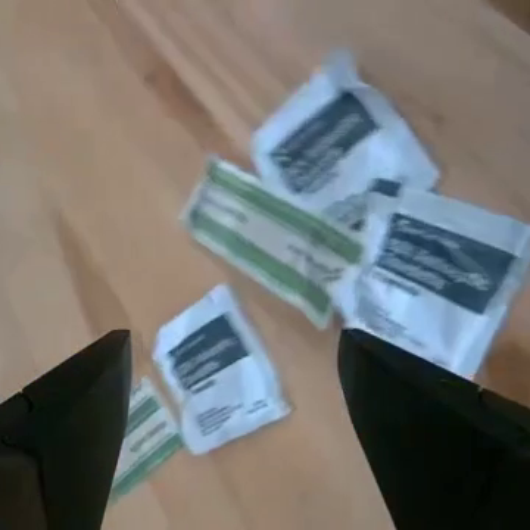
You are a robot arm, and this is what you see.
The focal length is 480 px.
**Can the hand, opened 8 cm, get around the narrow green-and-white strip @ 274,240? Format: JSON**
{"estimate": true}

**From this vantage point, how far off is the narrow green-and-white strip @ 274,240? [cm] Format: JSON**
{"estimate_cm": 17.7}

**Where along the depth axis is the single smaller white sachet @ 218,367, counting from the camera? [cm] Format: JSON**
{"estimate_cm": 19.5}

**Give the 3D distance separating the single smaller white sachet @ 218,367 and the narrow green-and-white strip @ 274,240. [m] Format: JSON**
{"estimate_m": 0.057}

